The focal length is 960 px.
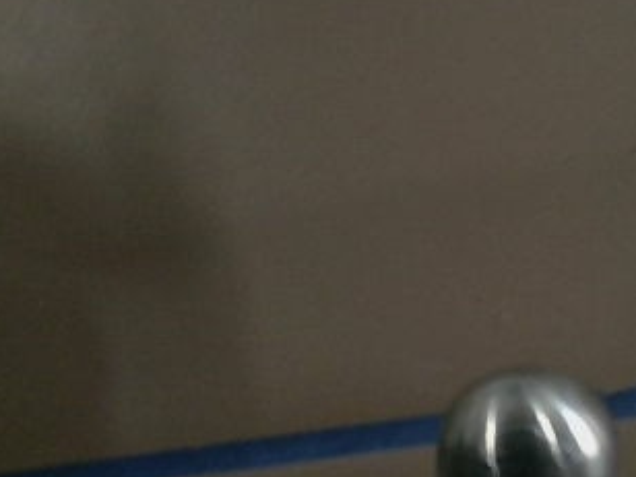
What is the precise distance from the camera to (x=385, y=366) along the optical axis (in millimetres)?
346

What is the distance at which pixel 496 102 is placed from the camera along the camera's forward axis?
363 mm

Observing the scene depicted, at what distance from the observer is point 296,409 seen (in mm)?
351

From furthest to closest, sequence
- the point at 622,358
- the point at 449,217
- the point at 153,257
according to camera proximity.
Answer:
the point at 153,257 > the point at 449,217 > the point at 622,358

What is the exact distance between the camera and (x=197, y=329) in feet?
1.207

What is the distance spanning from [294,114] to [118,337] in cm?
10.8

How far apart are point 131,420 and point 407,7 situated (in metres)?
0.190

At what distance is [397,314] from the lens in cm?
35.0

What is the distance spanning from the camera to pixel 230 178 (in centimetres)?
38.1

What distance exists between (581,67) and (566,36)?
0.014 metres

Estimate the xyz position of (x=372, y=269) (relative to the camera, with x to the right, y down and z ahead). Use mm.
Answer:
(20, 11, 357)

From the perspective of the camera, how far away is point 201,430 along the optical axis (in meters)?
0.357

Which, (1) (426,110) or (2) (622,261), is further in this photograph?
(1) (426,110)

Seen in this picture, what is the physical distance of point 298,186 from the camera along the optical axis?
1.224 feet

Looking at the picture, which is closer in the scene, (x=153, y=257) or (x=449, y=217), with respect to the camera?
(x=449, y=217)

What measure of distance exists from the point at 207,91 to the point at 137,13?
0.048 meters

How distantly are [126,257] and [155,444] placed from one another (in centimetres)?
7.3

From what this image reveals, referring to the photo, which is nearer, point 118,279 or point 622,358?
point 622,358

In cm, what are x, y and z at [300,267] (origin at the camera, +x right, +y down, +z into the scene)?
(-0.6, 1.1, 36.4)

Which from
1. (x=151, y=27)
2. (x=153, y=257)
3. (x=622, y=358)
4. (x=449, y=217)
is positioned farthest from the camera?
(x=151, y=27)

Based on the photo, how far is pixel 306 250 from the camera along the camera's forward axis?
36.5cm

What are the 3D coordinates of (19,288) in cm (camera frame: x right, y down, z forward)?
(-11.4, 2.0, 39.0)

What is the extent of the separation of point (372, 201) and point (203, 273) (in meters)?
0.070
